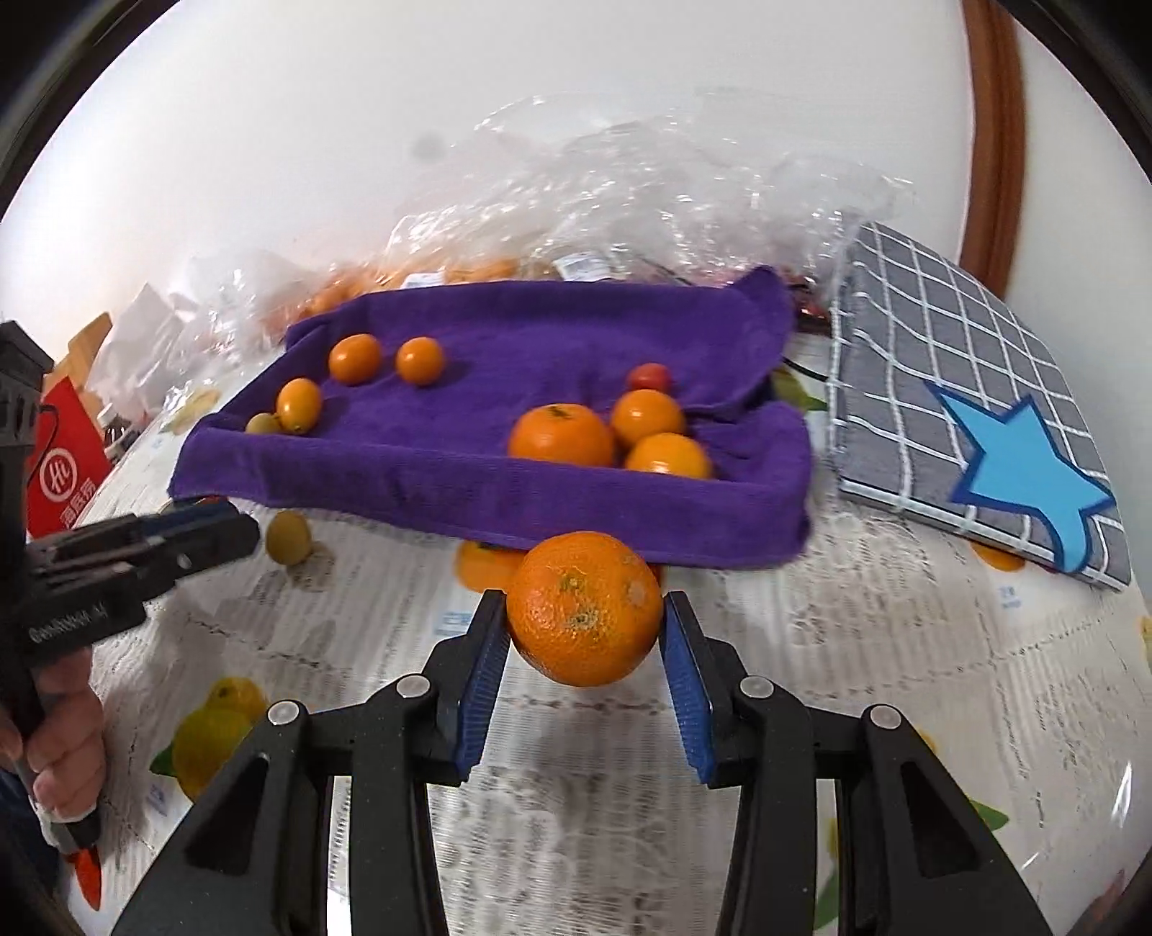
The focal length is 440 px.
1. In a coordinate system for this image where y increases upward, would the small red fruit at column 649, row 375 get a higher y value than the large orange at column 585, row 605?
Yes.
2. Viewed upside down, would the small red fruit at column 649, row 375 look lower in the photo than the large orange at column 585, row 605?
Yes.
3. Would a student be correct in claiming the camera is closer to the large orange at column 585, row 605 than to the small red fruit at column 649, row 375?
Yes.
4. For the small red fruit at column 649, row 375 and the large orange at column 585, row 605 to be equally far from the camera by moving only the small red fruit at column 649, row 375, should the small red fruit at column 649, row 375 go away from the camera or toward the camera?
Toward the camera.
